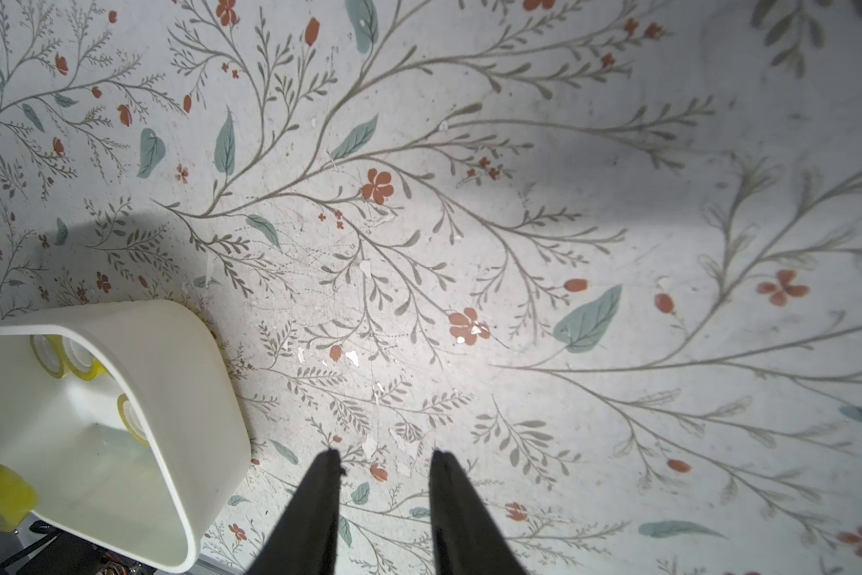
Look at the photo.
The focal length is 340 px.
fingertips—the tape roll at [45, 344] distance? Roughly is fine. 36 cm
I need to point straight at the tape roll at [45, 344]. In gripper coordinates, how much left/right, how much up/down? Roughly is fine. left 30 cm, down 10 cm
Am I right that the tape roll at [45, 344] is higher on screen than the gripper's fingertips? yes
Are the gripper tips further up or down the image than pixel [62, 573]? up
